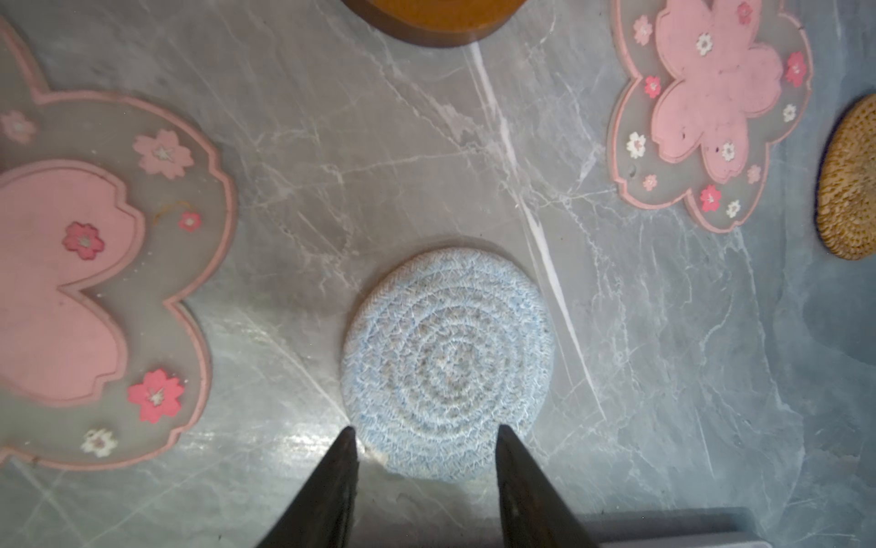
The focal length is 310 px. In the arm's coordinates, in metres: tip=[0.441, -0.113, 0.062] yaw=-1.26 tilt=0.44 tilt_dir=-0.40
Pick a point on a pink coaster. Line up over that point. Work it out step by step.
Pink coaster: pixel (120, 202)
Spot straight below the gripper: (393, 375)
Gap right in the picture ≈ -0.091 m
Gap up in the picture ≈ 0.069 m
Picture right, in the arm's axes = (cos(yaw), sin(yaw)) = (cos(-1.26), sin(-1.26)) = (0.306, -0.952)
Picture up, in the arm's axes = (-sin(yaw), cos(yaw)) = (0.952, 0.306)
Move = gap right · picture right + gap up · picture up = -0.091 · (0.306, -0.952) + 0.069 · (0.952, 0.306) = (0.038, 0.108) m
Target = tip + move = (0.441, -0.113) + (0.038, 0.108) = (0.479, -0.005) m
Distance to move = √(0.038² + 0.108²) = 0.114 m
Lined up to begin with (within 0.02 m)? 0.114 ≥ 0.02, so no
